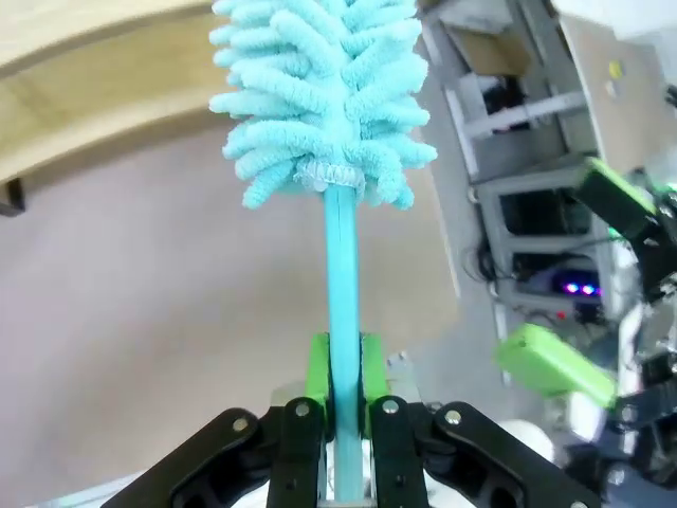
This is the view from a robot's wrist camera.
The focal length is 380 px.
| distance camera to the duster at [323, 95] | 11.6 centimetres |
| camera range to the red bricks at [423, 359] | Not in this picture |
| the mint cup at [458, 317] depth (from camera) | No mint cup in view |
